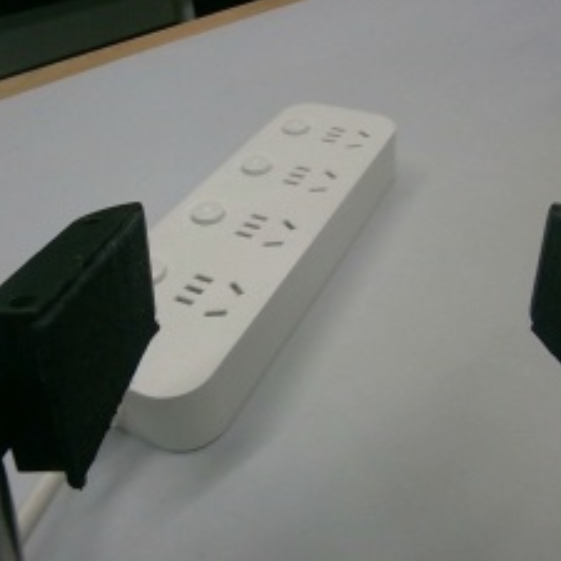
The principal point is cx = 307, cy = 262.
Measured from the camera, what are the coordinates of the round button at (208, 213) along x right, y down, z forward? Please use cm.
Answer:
(-4.4, -2.2, 23.9)
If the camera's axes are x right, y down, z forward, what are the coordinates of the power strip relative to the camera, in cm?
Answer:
(-2.3, -0.8, 22.5)
